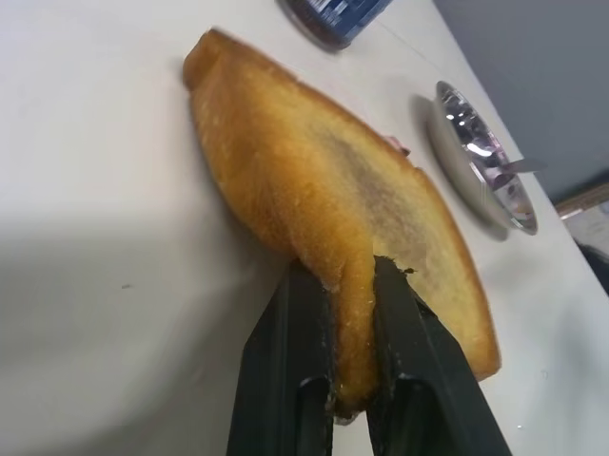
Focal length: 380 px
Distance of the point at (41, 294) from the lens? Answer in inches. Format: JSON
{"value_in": 2.7}

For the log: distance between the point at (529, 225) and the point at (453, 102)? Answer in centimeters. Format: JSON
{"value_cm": 12.0}

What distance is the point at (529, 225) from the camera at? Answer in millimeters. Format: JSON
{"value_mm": 290}

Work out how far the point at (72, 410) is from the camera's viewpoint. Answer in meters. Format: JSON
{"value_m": 0.063}

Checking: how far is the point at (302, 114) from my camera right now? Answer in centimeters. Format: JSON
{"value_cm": 11.9}

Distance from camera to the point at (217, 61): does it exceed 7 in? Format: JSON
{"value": false}

